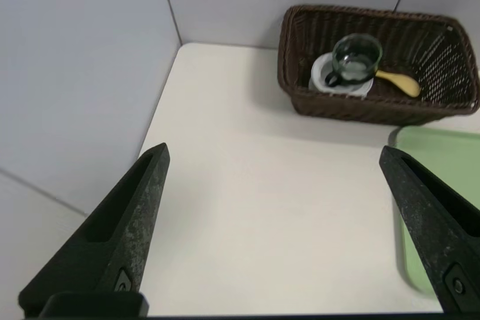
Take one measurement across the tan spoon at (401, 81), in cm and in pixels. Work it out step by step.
Physical size ≈ 7.6 cm
Edges: (383, 71), (420, 92)
Size in the image = √((420 − 383)² + (92 − 71)²) = 43 px
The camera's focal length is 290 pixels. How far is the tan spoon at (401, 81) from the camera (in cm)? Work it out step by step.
Distance = focal length × physical size / size in the image = 290 × 7.6 / 43 = 51.3 cm
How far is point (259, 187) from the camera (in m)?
0.45
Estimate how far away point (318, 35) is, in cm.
52.5
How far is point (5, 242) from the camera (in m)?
0.26
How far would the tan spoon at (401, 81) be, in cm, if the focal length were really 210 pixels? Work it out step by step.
Distance = focal length × physical size / size in the image = 210 × 7.6 / 43 = 37.1 cm
